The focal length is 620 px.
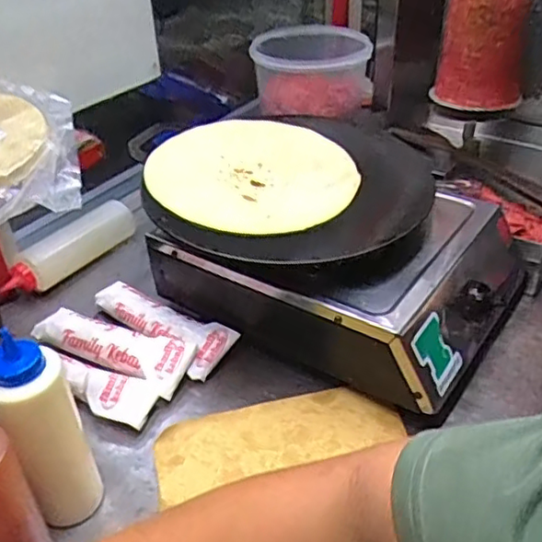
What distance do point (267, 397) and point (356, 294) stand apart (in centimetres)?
15.8

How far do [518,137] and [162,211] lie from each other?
0.697m

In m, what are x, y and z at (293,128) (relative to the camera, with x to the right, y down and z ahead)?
(0.029, -0.187, 0.810)

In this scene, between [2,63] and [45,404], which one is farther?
[2,63]

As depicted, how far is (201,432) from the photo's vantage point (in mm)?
631

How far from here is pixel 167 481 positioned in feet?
1.936

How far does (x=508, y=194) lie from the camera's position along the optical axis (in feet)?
2.922

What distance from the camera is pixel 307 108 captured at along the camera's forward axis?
1104 mm

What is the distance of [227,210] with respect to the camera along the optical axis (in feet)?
2.264

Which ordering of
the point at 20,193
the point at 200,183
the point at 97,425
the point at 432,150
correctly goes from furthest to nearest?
the point at 432,150 > the point at 200,183 > the point at 97,425 > the point at 20,193

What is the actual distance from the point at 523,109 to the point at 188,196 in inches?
25.11

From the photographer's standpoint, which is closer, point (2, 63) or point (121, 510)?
point (121, 510)

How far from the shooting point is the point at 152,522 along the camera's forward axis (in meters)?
0.360

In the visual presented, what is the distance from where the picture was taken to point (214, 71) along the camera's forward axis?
6.243 ft

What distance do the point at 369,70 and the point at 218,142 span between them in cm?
45.9

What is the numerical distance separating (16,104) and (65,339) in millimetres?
292

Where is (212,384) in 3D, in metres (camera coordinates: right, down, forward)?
(-0.066, 0.126, 0.688)

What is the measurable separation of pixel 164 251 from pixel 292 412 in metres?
0.243

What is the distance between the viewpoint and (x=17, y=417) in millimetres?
470

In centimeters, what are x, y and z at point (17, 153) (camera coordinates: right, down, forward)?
(-19.5, -9.1, 48.0)

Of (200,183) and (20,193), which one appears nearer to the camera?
(20,193)

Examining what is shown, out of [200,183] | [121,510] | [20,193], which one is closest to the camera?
[20,193]

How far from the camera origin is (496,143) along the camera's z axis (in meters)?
1.051
